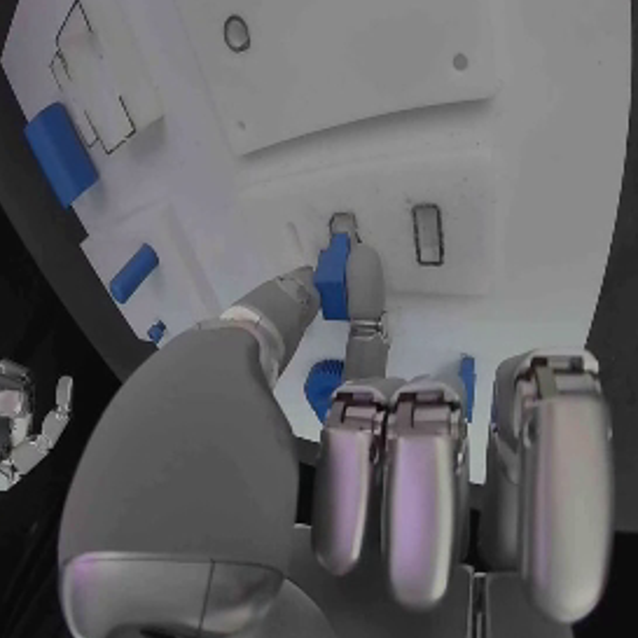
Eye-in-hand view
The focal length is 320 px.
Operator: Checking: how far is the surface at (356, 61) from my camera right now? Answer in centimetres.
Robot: Approximately 9.6 cm
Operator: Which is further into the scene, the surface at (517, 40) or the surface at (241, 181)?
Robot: The surface at (241, 181)
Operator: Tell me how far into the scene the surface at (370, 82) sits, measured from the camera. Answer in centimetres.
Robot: Approximately 9.8 cm
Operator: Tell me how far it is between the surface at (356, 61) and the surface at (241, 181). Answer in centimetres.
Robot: Approximately 7.9 cm
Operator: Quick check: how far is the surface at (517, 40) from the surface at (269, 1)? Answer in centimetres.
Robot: Approximately 8.3 cm
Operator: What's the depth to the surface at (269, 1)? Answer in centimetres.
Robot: Approximately 9.3 cm
